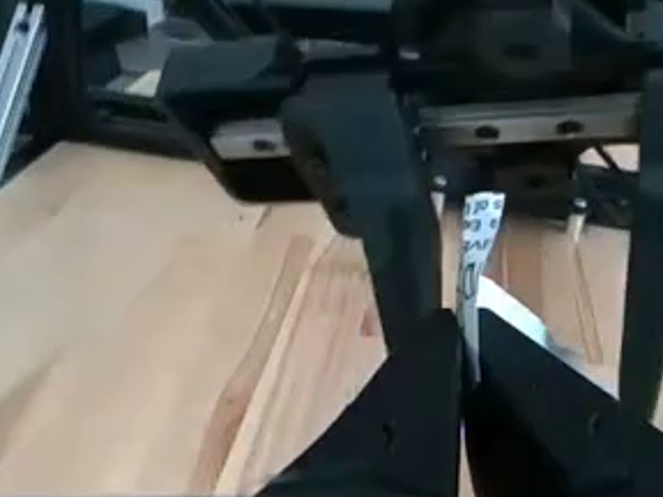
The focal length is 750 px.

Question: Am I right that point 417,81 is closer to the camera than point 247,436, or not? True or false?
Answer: True.

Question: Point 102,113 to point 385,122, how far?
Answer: roughly 0.50 metres

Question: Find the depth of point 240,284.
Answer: It's about 0.47 metres away.

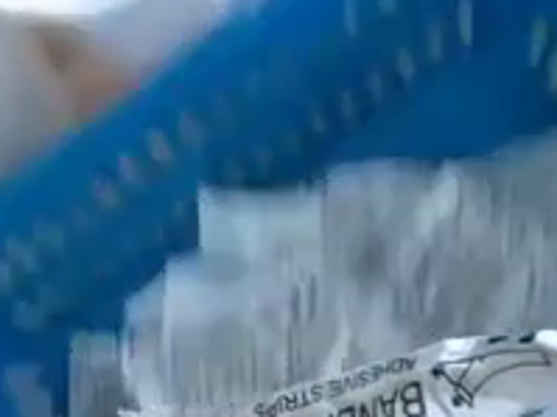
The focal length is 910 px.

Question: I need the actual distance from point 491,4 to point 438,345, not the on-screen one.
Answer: I get 0.07 metres.

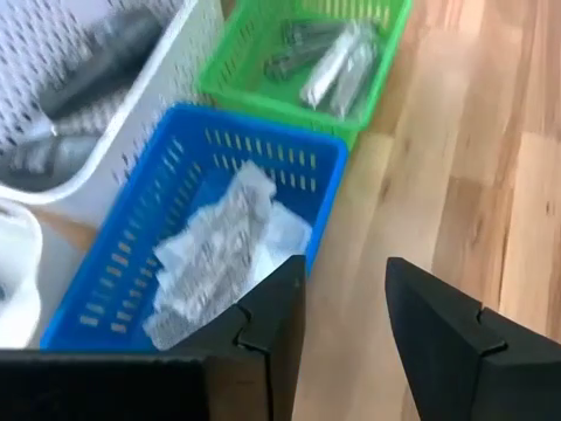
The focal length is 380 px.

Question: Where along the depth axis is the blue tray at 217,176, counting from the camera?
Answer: It's about 0.27 metres away.

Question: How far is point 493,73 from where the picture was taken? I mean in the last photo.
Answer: Maybe 0.28 metres.

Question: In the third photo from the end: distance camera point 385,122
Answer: It's about 0.17 metres away.

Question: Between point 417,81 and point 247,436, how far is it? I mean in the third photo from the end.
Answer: Roughly 0.23 metres.

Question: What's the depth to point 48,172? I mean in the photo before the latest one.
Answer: About 0.16 metres.

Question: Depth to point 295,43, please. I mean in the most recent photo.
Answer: Around 0.31 metres.

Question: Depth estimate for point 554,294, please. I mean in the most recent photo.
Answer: That's 0.21 metres.

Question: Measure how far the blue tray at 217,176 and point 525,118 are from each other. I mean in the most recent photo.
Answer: Just about 0.23 metres.

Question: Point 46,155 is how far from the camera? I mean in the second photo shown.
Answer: It's 0.16 metres away.

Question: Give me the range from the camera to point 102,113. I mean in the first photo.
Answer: 0.62 metres or so.

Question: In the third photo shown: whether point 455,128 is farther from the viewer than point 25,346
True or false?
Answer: True.

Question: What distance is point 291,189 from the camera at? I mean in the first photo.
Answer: About 0.23 metres.

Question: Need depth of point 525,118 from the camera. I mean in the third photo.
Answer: 0.26 metres.

